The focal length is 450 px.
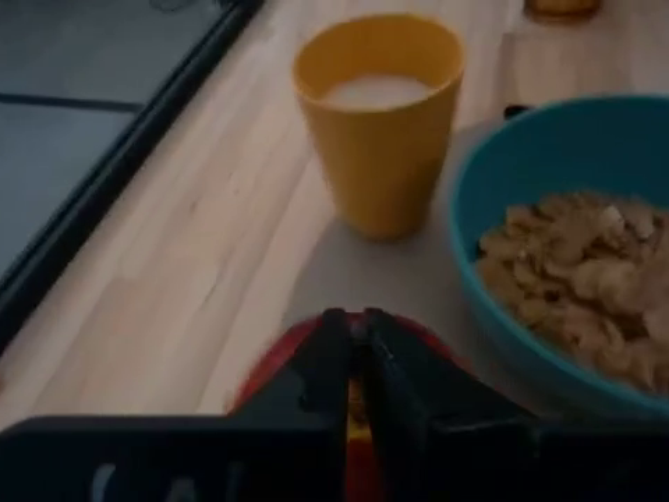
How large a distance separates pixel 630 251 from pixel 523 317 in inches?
2.23

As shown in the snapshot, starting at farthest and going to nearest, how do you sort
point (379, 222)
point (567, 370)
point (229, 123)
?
point (229, 123)
point (379, 222)
point (567, 370)

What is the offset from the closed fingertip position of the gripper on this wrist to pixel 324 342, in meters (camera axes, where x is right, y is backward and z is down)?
(-0.008, 0.025, -0.003)

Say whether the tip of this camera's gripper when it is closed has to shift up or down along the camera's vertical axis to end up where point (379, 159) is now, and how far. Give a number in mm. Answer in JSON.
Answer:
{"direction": "up", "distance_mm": 61}

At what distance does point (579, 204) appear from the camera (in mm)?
226

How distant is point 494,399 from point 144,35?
271.3 centimetres

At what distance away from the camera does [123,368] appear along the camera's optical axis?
241 millimetres

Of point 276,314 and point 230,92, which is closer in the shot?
point 276,314

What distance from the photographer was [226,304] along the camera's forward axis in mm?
258

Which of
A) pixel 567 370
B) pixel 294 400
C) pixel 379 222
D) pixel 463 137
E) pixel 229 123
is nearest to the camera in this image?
pixel 294 400

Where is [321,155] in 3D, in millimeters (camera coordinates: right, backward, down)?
(-7, -221, -47)

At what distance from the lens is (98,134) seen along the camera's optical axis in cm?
183.7

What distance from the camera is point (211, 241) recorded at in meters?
0.29

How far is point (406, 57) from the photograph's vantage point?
0.752 feet

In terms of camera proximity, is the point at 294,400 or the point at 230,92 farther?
the point at 230,92

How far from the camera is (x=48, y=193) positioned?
1651mm

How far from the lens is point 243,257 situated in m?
0.28

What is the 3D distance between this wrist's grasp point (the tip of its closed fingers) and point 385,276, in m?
0.15

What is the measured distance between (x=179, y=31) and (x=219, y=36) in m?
2.18

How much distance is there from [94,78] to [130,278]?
7.413 ft

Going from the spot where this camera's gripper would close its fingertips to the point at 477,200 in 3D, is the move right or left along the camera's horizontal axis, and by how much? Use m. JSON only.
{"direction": "right", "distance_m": 0.060}

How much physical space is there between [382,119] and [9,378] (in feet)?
0.81

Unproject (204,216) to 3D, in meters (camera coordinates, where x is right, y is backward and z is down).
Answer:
(-0.088, -0.303, -0.023)

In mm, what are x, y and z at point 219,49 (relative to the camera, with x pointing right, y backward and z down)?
(-110, -428, -193)

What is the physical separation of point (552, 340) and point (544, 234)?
0.202 feet

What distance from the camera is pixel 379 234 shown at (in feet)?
0.85

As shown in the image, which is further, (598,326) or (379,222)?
(379,222)
